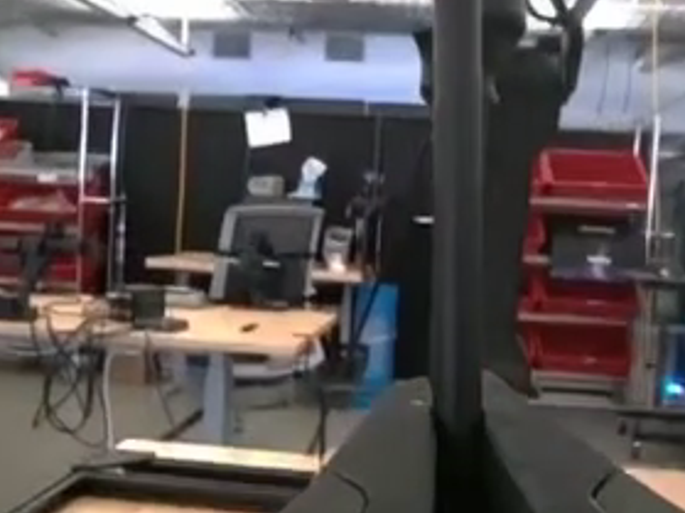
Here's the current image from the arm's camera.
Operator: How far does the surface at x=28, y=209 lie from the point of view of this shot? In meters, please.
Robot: Around 5.17 meters
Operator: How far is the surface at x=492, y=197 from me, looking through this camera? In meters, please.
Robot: Around 0.61 meters
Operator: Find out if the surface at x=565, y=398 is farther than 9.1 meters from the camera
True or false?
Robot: False
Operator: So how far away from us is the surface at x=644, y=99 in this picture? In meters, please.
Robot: Around 5.08 meters
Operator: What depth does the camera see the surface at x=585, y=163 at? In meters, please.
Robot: Around 5.03 meters
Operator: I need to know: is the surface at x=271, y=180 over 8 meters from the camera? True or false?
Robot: False
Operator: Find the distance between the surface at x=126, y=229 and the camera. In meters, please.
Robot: Around 5.27 meters
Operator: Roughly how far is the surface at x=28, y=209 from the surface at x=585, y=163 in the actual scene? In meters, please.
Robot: Around 3.57 meters
